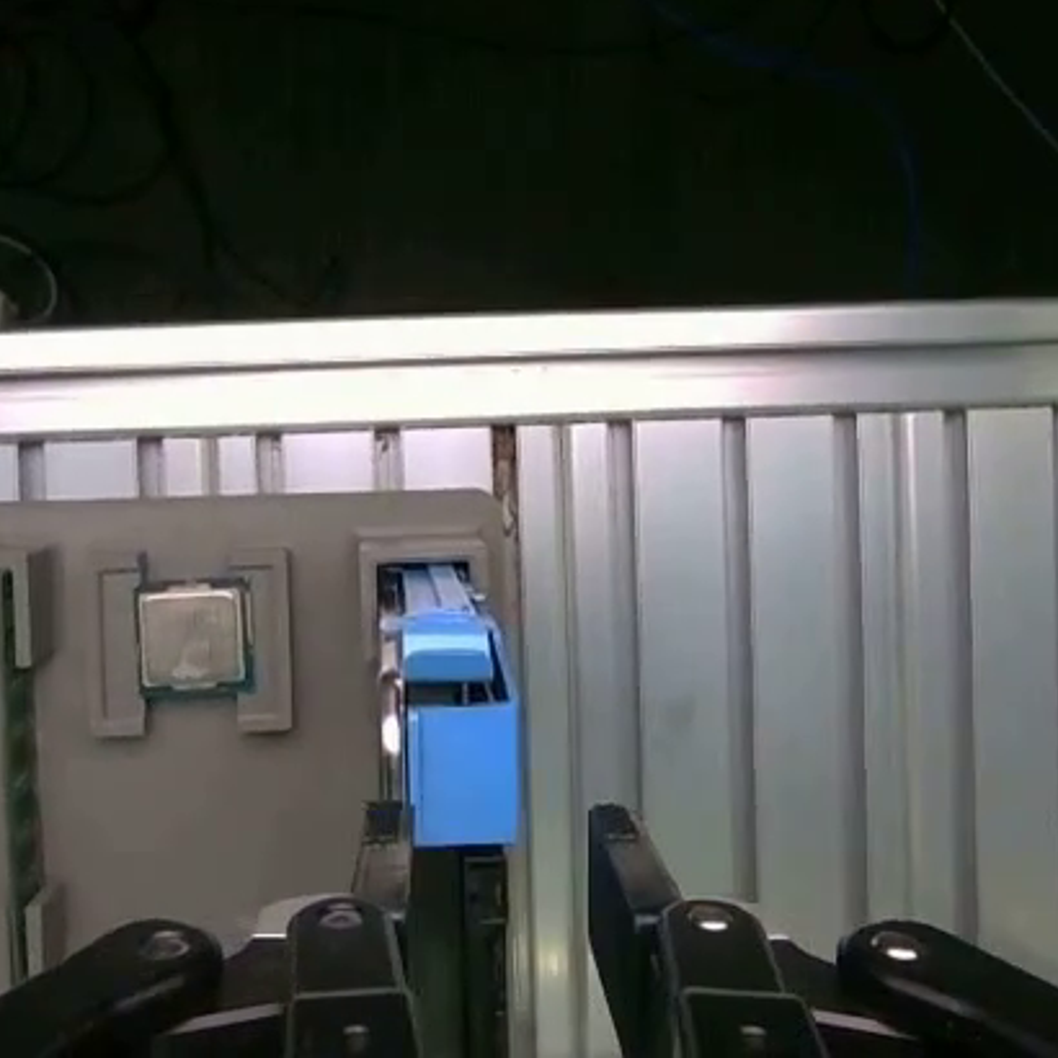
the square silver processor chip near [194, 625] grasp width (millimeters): 33
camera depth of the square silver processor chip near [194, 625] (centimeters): 32.1
